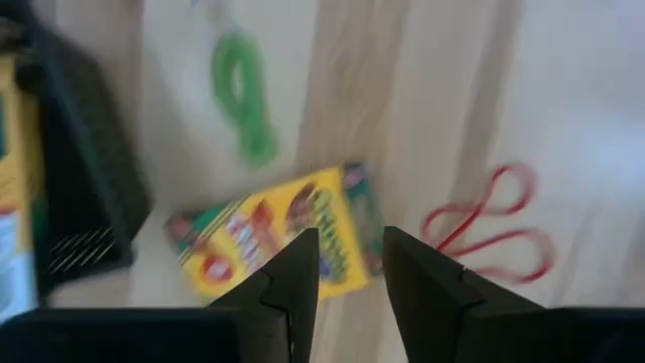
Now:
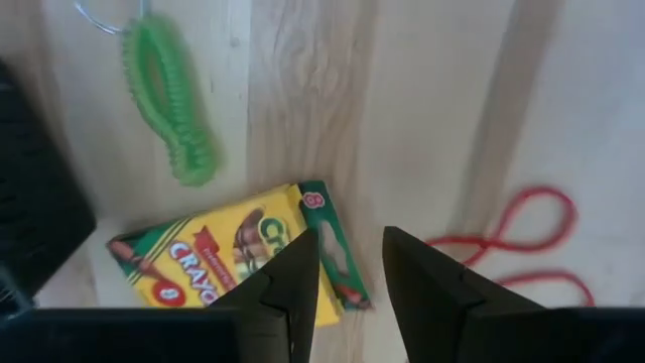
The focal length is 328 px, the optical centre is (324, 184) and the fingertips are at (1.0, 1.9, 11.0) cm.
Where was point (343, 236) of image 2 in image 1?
[374, 207]
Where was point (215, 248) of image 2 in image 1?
[267, 221]
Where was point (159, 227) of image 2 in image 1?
[218, 205]
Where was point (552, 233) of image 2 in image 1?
[520, 200]
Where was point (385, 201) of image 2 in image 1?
[405, 179]
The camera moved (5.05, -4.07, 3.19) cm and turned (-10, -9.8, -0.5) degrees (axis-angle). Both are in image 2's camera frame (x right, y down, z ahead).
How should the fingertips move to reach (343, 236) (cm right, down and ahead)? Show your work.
In image 1: (374, 207)
Lens distortion: small
Corrected for the turn = (374, 207) rotated by (10, 9.8, 0.5) degrees = (434, 150)
Shift in x = 434 - 343 = 91 px
Pixels from centre = 434 - 324 = 110 px
Depth = (focal length * move right - pixels from centre * move ahead) / shift = (328 * 5.05 - 110 * 3.19) / 91 = (1656.4 - 350.9) / 91 = 1305.5 / 91 = 14.3 cm
Right of the camera = (x - centre x) * depth / focal length = (343 - 324) * 14.3 / 328 = 0.8 cm
Down from the camera = (y - centre y) * depth / focal length = (236 - 184) * 14.3 / 328 = 2.3 cm
Offset = (right, down, depth) - fingertips = (0.8, 2.3, 14.3) - (1.0, 1.9, 11.0) = (-0.2, 0.4, 3.3) cm
Is that point where the fingertips would close? no
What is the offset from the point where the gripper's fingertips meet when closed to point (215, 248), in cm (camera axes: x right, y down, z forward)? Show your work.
In image 1: (267, 221)
Lens distortion: small
Corrected for the turn = (267, 221) rotated by (10, 9.8, 0.5) degrees = (324, 163)
Shift in x = 324 - 215 = 109 px
Pixels from centre = 324 - 324 = 0 px
Depth = (focal length * move right - pixels from centre * move ahead) / shift = (328 * 5.05 - 0 * 3.19) / 109 = (1656.4 - 0) / 109 = 1656.4 / 109 = 15.2 cm
Right of the camera = (x - centre x) * depth / focal length = (215 - 324) * 15.2 / 328 = -5.1 cm
Down from the camera = (y - centre y) * depth / focal length = (248 - 184) * 15.2 / 328 = 3.0 cm
Offset = (right, down, depth) - fingertips = (-5.1, 3.0, 15.2) - (1.0, 1.9, 11.0) = (-6.1, 1.1, 4.2) cm
Is that point where the fingertips would close? no
